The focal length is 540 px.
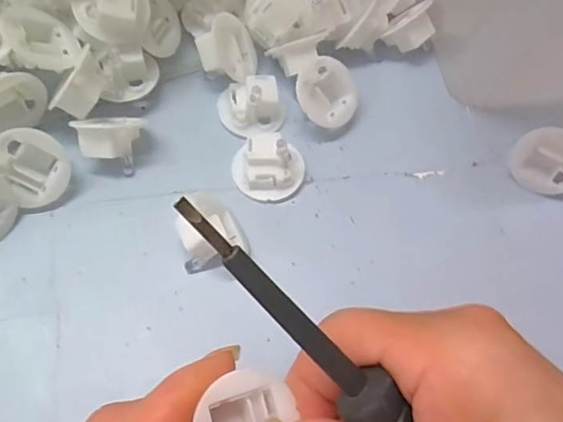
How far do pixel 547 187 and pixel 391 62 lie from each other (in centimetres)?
10.1

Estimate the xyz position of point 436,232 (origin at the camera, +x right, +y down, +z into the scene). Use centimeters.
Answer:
(7.1, 1.0, 24.4)

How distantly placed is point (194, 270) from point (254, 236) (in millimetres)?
30

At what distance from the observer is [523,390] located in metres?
0.12

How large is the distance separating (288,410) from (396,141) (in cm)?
14.8

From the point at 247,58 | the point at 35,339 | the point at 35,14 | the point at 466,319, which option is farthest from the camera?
the point at 247,58

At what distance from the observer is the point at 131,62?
24.1cm

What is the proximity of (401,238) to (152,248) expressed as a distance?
109mm

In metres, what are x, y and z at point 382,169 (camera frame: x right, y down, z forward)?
(0.048, -0.020, 0.255)

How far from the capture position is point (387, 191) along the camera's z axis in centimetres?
25.0

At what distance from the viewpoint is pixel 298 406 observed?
166 millimetres

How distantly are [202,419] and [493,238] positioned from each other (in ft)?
0.52

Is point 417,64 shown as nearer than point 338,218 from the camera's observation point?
No

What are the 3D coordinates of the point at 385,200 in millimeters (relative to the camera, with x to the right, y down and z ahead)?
(48, -5, 248)

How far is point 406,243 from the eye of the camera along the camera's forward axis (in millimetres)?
240

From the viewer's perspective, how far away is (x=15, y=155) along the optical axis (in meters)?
0.22

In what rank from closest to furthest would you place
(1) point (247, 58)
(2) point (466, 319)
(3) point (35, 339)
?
(2) point (466, 319)
(3) point (35, 339)
(1) point (247, 58)

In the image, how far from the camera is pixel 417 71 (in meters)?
0.28

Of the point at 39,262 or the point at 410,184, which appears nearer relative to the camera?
the point at 39,262

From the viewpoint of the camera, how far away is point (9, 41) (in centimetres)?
21.4

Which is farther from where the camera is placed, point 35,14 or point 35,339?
point 35,14

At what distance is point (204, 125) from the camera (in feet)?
0.86

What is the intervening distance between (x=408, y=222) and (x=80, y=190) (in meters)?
0.15
